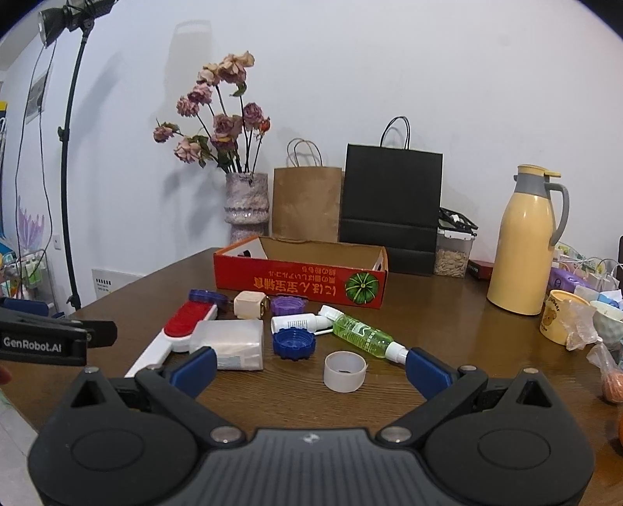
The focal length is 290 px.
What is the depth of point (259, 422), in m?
0.241
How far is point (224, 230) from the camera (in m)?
0.937
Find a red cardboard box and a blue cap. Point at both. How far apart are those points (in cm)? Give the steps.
Red cardboard box: at (334, 273), depth ≈ 49.9 cm
Blue cap: at (293, 343), depth ≈ 34.6 cm
Offset in the image plane ≈ 10.8 cm
Depth offset = 49.9 - 34.6 = 15.3 cm
Total distance = sqrt(offset in the image plane^2 + depth offset^2) = sqrt(10.8^2 + 15.3^2) = 18.7 cm
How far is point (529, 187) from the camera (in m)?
0.448
